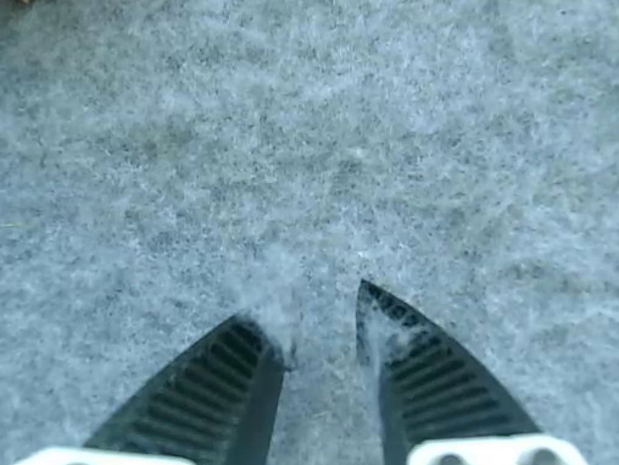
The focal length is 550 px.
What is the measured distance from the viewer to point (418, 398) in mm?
97

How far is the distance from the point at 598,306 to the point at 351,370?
6.0cm

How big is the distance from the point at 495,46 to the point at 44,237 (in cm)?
12.3

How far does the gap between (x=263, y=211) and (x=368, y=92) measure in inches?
1.56

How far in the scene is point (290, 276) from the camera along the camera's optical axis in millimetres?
136

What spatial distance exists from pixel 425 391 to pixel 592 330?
0.180ft

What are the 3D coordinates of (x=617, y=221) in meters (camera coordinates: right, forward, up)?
(0.073, 0.129, 0.003)

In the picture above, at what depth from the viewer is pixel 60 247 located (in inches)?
5.56

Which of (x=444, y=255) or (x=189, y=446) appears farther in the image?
(x=444, y=255)

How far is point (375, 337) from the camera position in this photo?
0.115 metres

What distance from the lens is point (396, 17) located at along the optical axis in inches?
5.36

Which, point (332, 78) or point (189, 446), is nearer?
point (189, 446)

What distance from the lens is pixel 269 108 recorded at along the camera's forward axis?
0.453ft

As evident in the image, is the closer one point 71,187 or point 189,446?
point 189,446

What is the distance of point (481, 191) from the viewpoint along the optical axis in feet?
0.434

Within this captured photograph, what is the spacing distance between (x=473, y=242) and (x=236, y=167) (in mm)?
61

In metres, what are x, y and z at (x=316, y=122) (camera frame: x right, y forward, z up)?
(0.002, 0.137, 0.027)

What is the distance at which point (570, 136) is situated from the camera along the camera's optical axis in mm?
131

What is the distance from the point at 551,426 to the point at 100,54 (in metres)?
0.144

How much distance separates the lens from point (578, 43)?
132 millimetres

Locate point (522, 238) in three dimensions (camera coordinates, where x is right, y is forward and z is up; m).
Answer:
(0.051, 0.131, -0.001)
